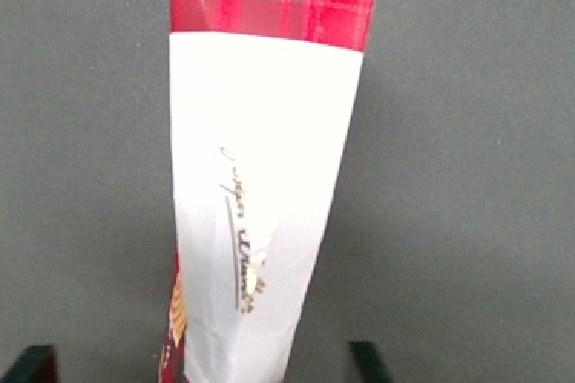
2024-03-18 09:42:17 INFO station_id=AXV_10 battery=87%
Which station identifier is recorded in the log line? AXV_10
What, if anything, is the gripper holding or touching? The gripper does not appear to be holding or touching anything.
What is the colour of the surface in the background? Dark grey
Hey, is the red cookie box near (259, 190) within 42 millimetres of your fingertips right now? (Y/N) N
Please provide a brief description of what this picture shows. The picture shows a red and white package with gold-coloured script lettering on a plain grey surface, with two dark gripper fingertips visible at the bottom edge.
